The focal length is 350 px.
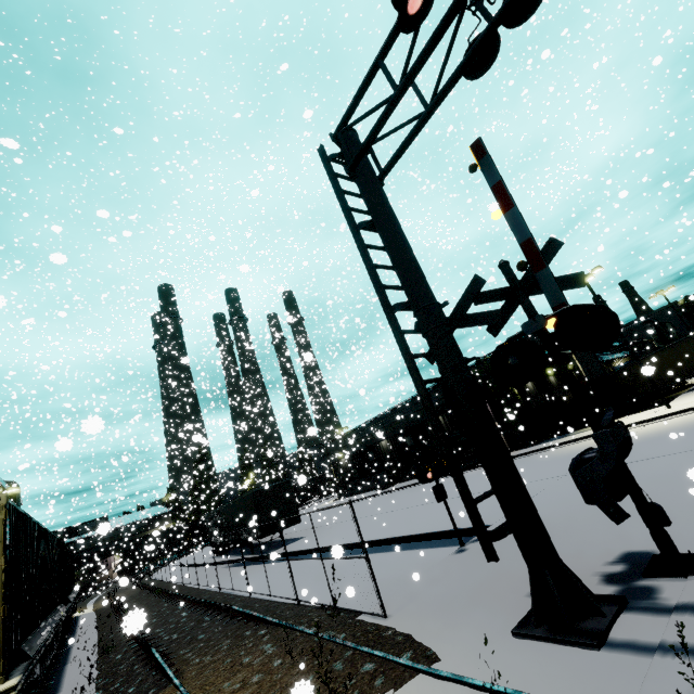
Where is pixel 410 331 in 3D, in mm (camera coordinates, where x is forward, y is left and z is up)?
(6125, -1120, 278)

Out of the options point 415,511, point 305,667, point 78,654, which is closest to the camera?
point 305,667

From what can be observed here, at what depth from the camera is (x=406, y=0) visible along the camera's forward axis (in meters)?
4.93

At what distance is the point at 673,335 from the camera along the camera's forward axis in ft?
234

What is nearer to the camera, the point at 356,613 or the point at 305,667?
the point at 305,667

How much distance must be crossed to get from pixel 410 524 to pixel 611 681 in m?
11.6

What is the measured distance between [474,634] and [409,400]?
3347cm

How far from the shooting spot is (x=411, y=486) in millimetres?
33094

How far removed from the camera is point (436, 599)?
6406 millimetres

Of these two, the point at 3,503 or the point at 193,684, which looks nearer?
the point at 3,503

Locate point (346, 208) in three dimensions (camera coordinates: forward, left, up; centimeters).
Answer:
(686, 1, 273)

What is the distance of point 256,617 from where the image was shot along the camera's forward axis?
8711 millimetres

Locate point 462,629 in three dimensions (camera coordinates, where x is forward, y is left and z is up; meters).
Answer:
(5.08, -1.69, -4.13)

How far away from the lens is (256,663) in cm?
629

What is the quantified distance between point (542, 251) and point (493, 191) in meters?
1.48

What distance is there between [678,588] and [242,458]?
273 ft

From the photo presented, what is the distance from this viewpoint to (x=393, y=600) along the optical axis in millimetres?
7070

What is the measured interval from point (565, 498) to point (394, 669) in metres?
7.74

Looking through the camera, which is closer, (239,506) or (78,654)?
(78,654)

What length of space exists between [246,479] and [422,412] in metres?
55.7

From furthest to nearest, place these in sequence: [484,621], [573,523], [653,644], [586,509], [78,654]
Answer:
[78,654] > [586,509] > [573,523] > [484,621] > [653,644]

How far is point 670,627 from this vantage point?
3639 millimetres

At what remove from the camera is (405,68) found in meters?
5.52
